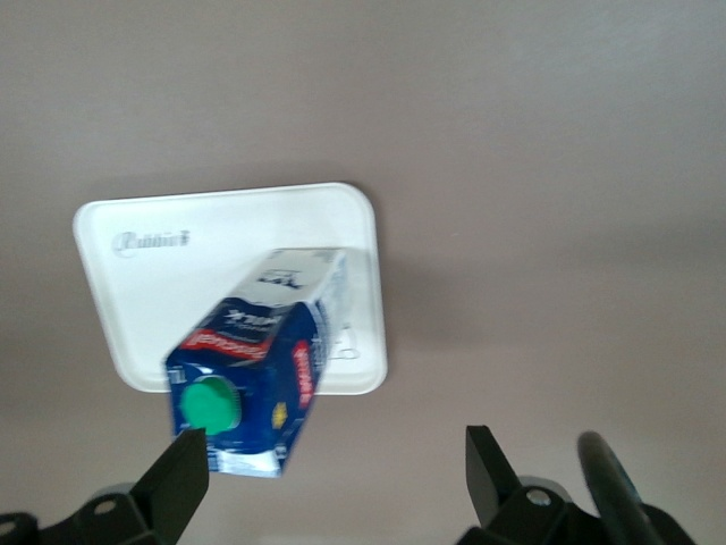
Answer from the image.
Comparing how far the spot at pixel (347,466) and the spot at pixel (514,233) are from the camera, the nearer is the spot at pixel (514,233).
